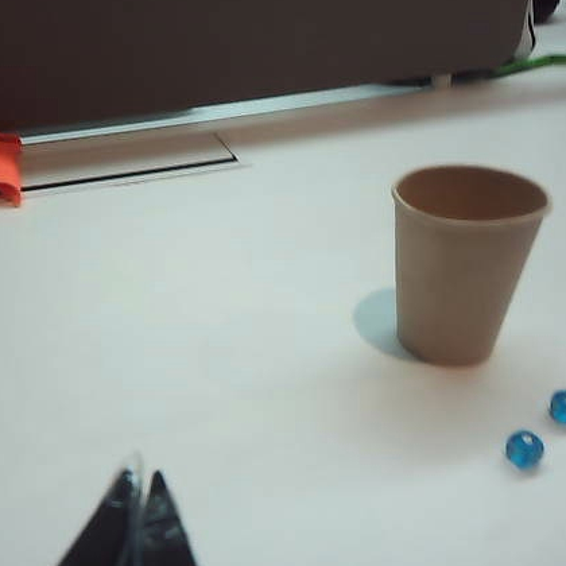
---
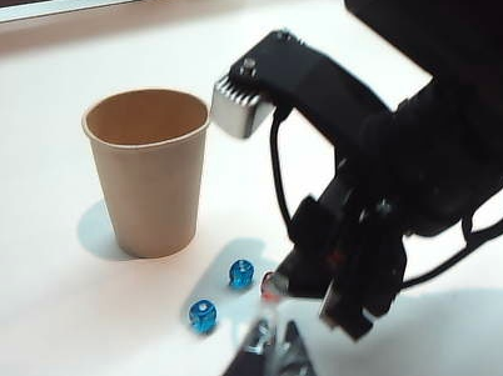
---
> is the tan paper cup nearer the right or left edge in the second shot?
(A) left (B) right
(A) left
